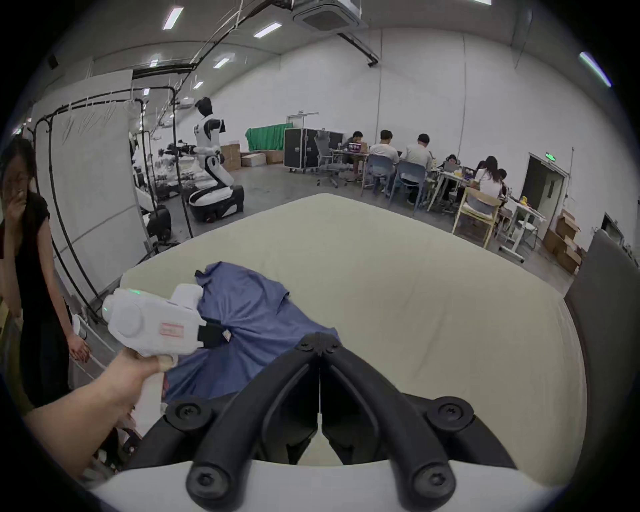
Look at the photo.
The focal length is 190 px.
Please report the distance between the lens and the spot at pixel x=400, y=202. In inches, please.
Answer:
Estimated at 129.2 inches.
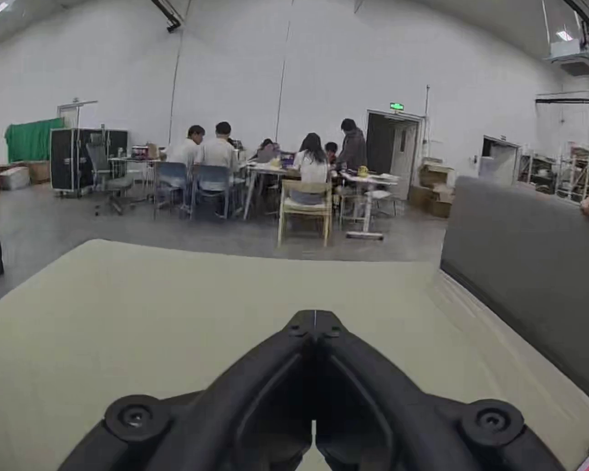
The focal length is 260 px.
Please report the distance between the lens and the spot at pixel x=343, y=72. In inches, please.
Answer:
Estimated at 200.3 inches.
